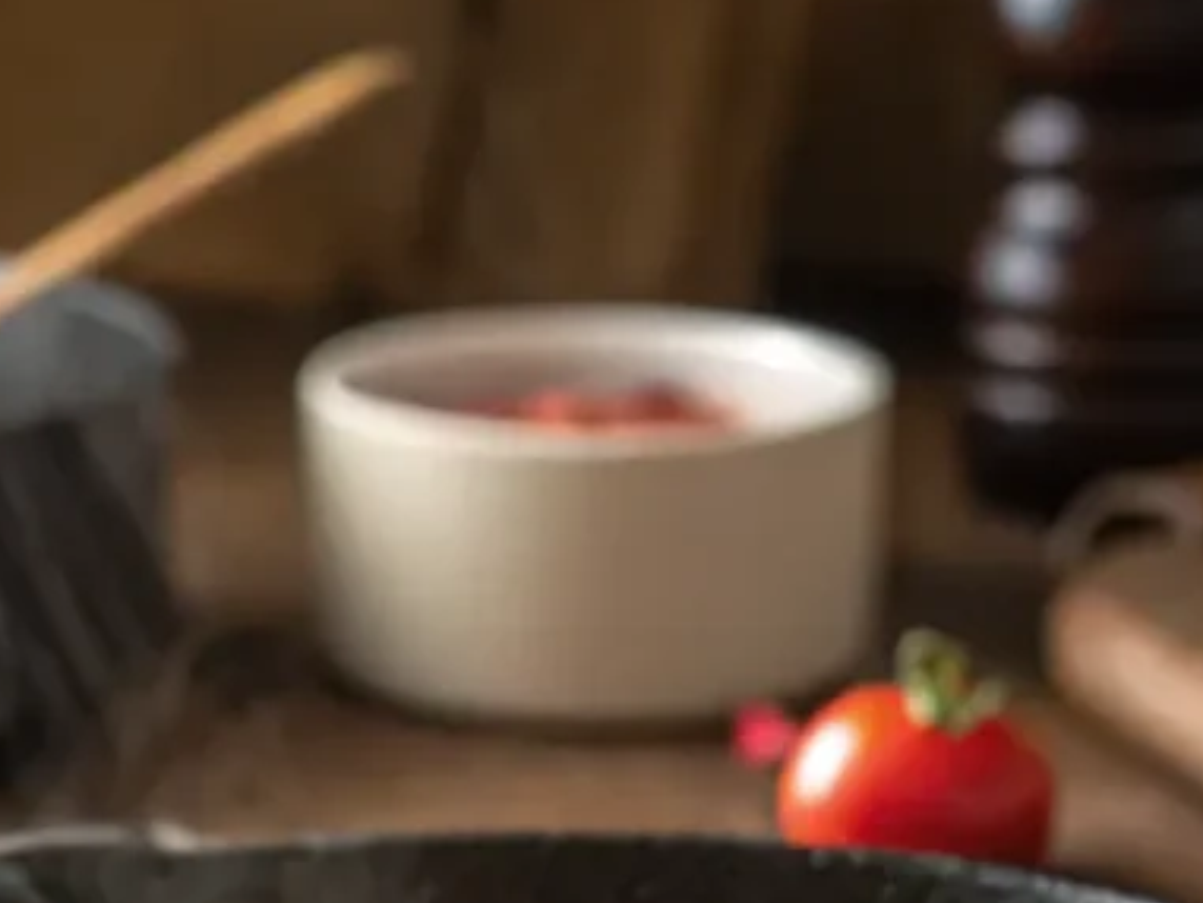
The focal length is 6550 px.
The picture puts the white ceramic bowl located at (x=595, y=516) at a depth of 1.24 m.
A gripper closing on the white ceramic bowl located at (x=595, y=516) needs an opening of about 0.11 m.
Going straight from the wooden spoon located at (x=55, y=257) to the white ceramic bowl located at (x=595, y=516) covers 0.12 m.
